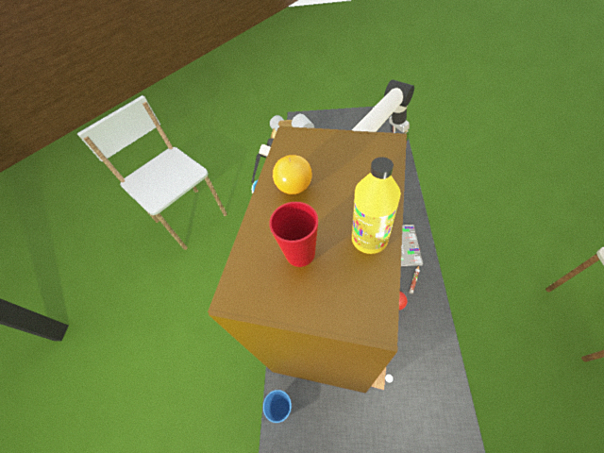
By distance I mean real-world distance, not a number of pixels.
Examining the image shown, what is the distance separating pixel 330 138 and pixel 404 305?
2.192ft

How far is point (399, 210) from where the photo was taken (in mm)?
610

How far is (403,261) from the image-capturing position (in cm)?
121.7

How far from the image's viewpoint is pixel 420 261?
121.0cm

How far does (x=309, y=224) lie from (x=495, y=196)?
2169 millimetres

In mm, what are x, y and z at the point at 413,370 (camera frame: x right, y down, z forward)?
(370, 476, 1012)

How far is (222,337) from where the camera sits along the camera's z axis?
183.0cm

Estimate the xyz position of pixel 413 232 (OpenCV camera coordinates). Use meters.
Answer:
(0.470, 0.026, 1.285)

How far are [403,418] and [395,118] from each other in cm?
111.7

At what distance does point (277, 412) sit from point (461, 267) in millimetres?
1479

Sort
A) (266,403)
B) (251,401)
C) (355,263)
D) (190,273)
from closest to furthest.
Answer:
(355,263) < (266,403) < (251,401) < (190,273)

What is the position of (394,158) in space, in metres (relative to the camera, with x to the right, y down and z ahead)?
(0.207, -0.154, 0.690)

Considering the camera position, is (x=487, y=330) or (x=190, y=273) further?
(x=190, y=273)

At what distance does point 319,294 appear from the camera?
529 millimetres

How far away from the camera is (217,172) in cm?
260.7

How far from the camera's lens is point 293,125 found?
120.3 centimetres

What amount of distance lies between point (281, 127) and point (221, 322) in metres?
0.494

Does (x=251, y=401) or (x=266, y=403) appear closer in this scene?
(x=266, y=403)

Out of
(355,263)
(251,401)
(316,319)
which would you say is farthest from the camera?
(251,401)

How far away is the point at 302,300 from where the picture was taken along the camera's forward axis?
527 mm

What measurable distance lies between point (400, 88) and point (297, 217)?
3.020 ft

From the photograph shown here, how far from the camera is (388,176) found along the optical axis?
0.423 metres
